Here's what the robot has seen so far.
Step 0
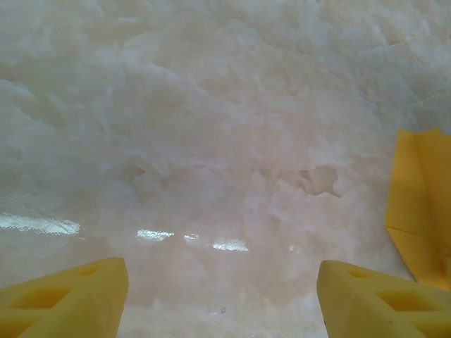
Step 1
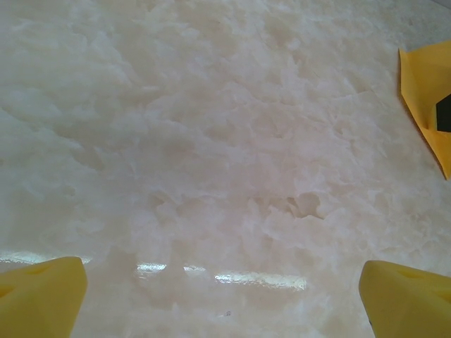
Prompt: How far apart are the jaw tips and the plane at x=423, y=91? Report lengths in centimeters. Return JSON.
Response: {"estimate_cm": 44.2}

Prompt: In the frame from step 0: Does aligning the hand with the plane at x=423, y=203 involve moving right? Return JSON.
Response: {"estimate": true}

